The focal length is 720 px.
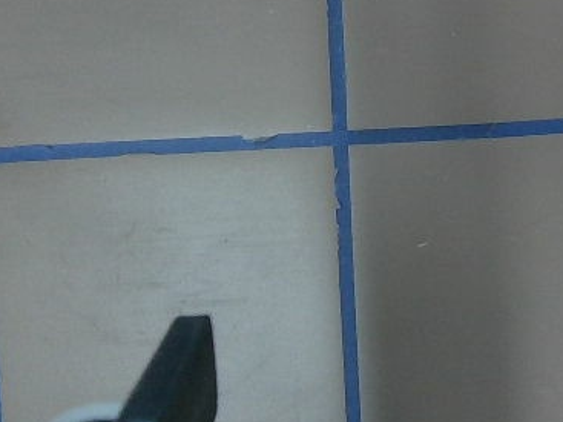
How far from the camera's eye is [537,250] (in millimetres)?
463

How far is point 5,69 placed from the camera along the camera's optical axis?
0.48 metres

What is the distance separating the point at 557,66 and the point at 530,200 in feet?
0.29

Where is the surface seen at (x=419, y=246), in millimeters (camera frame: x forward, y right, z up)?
(472, 91, -24)

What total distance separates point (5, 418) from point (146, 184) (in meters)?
0.19

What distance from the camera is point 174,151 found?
480mm

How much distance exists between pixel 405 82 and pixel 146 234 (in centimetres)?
19.7

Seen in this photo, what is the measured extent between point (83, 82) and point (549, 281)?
333 mm

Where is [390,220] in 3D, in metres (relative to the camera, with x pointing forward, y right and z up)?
(0.471, 0.072, -0.006)

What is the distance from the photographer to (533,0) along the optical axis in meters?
0.44

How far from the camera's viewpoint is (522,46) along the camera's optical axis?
445 millimetres

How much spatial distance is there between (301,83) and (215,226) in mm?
110

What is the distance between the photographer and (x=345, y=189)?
0.47 m

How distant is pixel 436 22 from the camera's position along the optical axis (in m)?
0.45

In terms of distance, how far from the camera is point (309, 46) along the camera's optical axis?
0.46 metres

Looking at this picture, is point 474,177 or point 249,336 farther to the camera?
point 249,336

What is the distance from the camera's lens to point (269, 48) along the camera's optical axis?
0.46 m

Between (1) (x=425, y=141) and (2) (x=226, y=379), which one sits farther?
(2) (x=226, y=379)

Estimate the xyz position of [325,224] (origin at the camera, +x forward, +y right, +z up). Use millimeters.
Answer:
(476, 29, -9)

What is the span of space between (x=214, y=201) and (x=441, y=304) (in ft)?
0.54
